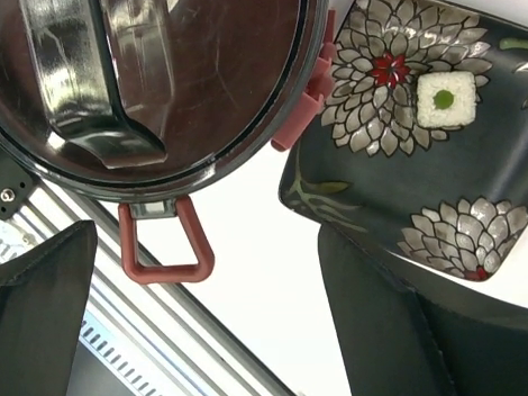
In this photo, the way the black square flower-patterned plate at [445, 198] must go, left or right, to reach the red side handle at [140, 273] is left.
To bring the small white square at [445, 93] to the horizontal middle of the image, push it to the left.
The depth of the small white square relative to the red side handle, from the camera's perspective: farther.
